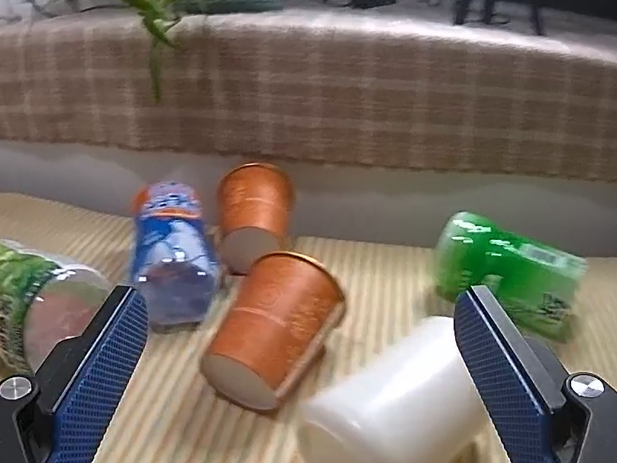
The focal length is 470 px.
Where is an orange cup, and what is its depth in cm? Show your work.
Pixel: (278, 324)
Edges: (232, 306), (318, 356)
Size in the image = sqrt((318 - 232)^2 + (356 - 306)^2) = 99 px
Real size ≈ 5.9 cm
Distance from the camera = focal length * real size / size in the image = 470 * 5.9 / 99 = 28.0 cm
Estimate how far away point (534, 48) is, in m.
0.388
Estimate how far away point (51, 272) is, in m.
0.237
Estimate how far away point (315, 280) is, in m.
0.284
